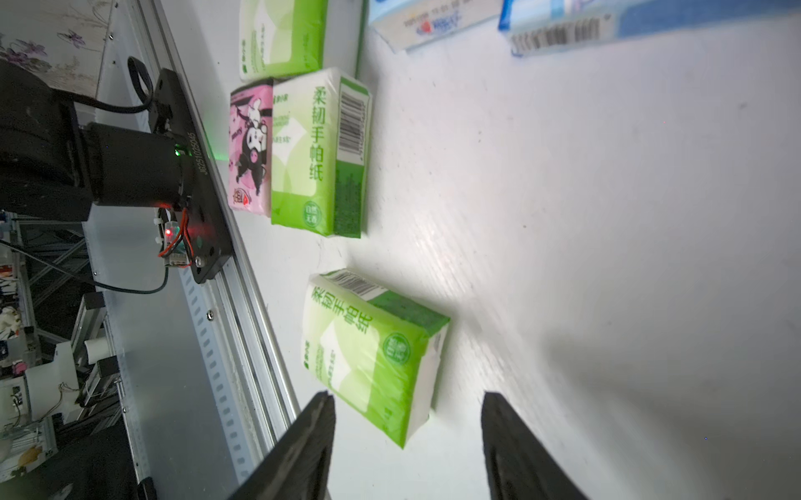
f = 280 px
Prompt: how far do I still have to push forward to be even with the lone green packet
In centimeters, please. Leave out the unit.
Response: 2.9

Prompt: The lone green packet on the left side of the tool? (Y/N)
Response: Y.

